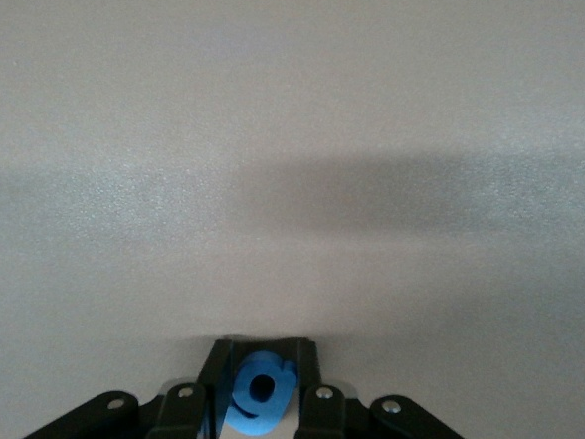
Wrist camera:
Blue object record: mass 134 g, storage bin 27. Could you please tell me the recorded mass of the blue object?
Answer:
The recorded mass of the blue object is 134 g.
Checking: how far is the surface at (559, 408) from my camera right now? Answer in cm. Number only.
Answer:
15.5
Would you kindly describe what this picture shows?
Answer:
A black gripper is at a small blue object with a hole in it, against a plain, slightly shiny grey surface.
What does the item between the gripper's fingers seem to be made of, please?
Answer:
Plastic or foam, it seems
For this photo, is the surface at (219, 390) or the blue letter at (260, 393) closer to the camera?
Answer:
surface at (219, 390)
From this vantage point, how far off is the surface at (199, 358)? Answer in cm. Number only.
Answer:
16.0
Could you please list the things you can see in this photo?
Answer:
I can see a black gripper, a rounded blue object with a hole in it, and a plain grey surface.
